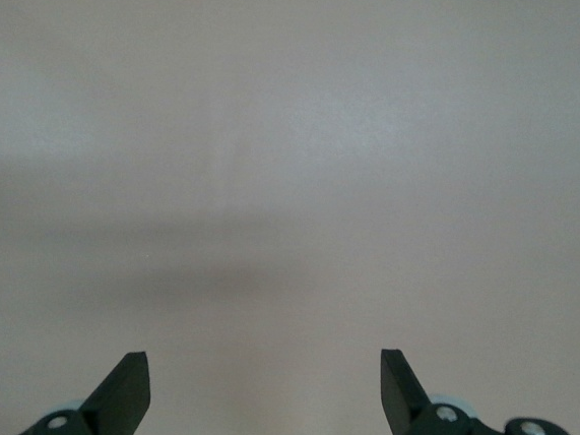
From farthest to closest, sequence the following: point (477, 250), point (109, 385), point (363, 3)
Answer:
point (477, 250) > point (363, 3) > point (109, 385)

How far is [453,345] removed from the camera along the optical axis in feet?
2.163

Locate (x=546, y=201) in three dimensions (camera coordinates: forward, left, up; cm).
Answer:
(62.6, -41.4, 2.5)

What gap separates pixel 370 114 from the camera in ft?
2.007

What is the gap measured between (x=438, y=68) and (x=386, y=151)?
5.87 inches

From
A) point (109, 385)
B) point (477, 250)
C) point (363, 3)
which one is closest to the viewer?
point (109, 385)

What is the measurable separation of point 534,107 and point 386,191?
26.5 cm

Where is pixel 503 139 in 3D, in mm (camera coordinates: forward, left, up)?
(615, -337, 123)

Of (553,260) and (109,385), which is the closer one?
(109,385)

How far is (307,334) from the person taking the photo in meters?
0.660

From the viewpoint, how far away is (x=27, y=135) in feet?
2.035

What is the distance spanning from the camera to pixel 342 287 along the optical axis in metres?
0.649

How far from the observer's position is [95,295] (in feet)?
2.147

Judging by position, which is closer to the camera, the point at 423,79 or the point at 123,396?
the point at 123,396

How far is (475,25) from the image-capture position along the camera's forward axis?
59.2 centimetres

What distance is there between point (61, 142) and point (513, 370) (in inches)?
32.95

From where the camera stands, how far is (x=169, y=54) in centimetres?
60.3

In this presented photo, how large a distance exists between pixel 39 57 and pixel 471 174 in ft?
2.309

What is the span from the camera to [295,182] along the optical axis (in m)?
0.627

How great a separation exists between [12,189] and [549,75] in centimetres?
87.0

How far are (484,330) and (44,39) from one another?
84.8 centimetres

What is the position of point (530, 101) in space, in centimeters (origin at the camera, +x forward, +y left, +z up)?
(60.6, -37.6, 18.2)
